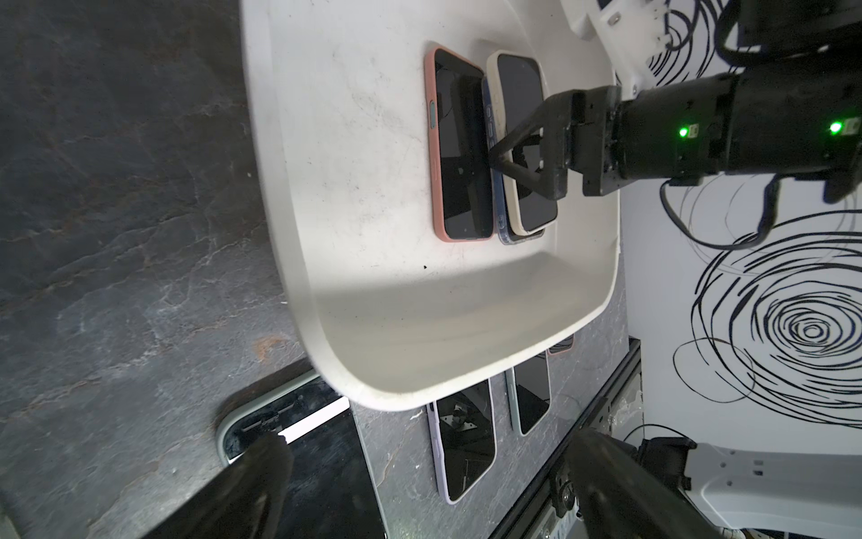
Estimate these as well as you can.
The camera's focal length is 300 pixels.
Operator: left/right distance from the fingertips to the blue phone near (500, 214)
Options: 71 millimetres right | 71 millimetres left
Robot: 71 millimetres right
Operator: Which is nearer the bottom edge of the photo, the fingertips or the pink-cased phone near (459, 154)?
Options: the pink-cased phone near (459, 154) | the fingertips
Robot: the fingertips
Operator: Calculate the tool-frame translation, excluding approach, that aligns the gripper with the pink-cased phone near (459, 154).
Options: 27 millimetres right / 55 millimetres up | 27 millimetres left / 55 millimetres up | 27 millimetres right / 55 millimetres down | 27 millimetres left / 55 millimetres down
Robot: 27 millimetres right / 55 millimetres up
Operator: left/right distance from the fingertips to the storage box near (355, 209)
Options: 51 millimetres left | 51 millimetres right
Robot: 51 millimetres left
